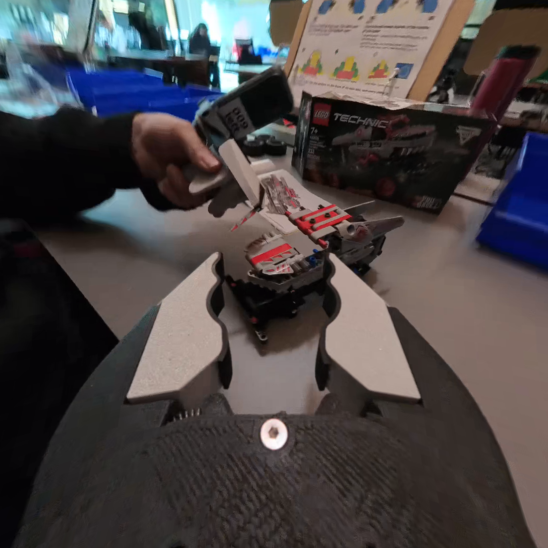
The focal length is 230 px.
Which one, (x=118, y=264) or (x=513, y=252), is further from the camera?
(x=513, y=252)

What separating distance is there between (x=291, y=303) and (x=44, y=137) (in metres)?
0.319

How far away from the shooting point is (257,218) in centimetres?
36.7

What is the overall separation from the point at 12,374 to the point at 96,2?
1513 mm

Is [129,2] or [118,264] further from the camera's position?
[129,2]

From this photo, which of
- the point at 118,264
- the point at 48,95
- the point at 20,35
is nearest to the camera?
the point at 118,264

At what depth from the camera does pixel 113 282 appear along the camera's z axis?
0.833 feet

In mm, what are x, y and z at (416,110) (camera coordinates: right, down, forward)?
(207, -239, 335)

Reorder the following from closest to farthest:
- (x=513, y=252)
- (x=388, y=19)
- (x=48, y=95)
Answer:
(x=513, y=252) → (x=388, y=19) → (x=48, y=95)

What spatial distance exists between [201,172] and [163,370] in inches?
7.74

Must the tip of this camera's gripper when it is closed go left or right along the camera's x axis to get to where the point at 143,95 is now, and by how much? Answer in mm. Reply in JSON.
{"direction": "left", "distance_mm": 348}

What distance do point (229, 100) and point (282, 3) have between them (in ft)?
6.920

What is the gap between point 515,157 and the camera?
16.15 inches

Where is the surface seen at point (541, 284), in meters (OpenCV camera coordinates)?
(0.332, 0.013, 0.286)

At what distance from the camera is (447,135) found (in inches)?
13.13

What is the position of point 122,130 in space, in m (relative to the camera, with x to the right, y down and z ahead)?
(-0.161, -0.152, 0.244)

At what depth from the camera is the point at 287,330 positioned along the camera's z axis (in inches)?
8.75

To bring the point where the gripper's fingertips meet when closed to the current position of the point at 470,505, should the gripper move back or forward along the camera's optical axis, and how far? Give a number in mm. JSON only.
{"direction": "back", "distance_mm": 112}

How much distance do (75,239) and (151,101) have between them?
1.796 ft

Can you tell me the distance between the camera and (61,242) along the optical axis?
29.7 cm

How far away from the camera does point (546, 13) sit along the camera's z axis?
37.95 inches

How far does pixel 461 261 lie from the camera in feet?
1.019

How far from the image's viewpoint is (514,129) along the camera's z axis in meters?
1.198

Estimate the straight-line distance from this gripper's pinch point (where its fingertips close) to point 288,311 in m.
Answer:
0.091

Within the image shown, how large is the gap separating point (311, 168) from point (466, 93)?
1642 mm

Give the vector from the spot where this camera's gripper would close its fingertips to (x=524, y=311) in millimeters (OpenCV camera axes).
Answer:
(275, 56, 100)

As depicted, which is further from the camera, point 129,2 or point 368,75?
point 129,2
